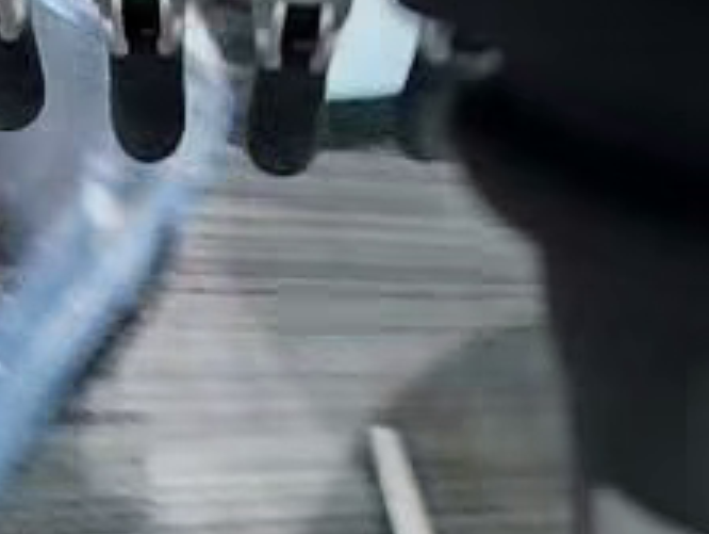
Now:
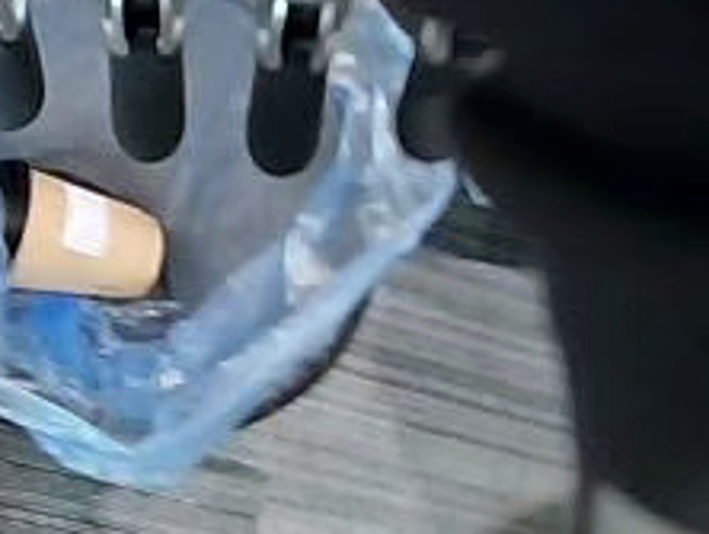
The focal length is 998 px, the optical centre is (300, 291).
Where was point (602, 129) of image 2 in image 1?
on the gripper
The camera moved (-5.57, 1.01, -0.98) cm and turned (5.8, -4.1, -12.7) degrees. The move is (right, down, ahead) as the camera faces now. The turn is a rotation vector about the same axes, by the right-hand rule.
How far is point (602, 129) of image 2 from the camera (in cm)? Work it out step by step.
In image 1: it moves with the camera, so can't triangulate
Estimated depth ≈ 5.5 cm
